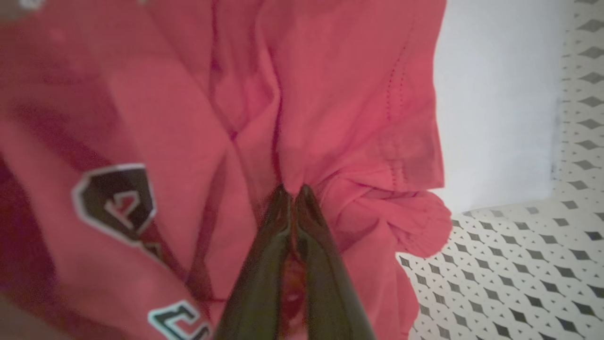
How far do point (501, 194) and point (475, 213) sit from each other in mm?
22

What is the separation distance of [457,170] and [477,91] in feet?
0.165

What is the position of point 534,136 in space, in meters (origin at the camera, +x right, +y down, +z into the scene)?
(0.145, -0.016, 0.136)

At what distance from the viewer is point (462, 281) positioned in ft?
0.490

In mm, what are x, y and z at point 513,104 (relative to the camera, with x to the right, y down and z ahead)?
(120, -33, 125)

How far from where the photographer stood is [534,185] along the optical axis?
15.0cm

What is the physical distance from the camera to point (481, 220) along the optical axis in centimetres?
17.0

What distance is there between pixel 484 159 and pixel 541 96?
0.045 meters

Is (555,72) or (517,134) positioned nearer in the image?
(555,72)

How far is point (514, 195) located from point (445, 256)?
66 millimetres

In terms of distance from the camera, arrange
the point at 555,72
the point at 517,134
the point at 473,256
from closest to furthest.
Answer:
the point at 555,72 < the point at 517,134 < the point at 473,256

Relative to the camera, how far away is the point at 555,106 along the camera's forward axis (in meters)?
0.122

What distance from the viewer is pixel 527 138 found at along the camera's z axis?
0.138 metres

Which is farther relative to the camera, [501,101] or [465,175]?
[465,175]

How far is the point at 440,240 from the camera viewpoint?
11.1 cm

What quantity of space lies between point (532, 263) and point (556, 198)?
4.6 cm

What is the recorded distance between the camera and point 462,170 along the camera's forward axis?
0.148 metres

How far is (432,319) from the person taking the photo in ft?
0.471

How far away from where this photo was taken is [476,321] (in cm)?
13.2

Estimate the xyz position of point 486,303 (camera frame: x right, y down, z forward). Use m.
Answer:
(0.114, 0.086, 0.135)

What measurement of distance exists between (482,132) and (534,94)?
3.2 centimetres

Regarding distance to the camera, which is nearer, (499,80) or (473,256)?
(499,80)

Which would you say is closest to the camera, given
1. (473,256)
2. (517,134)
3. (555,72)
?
(555,72)
